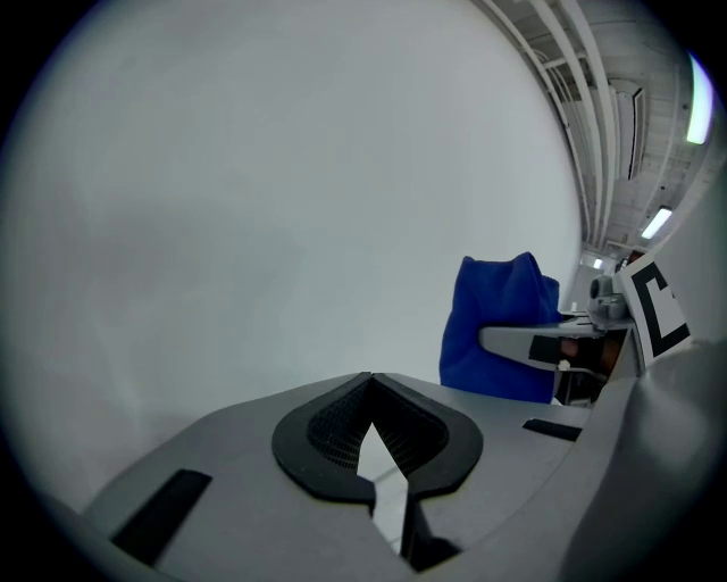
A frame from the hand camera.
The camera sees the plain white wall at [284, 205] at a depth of 25 centimetres.
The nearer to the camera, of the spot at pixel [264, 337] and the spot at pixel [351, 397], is the spot at pixel [351, 397].
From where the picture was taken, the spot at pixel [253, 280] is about 27 centimetres away.
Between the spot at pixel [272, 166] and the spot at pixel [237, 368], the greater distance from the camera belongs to the spot at pixel [237, 368].
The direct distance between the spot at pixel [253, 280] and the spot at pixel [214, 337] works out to 15 centimetres.
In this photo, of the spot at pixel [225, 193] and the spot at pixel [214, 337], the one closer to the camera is the spot at pixel [225, 193].
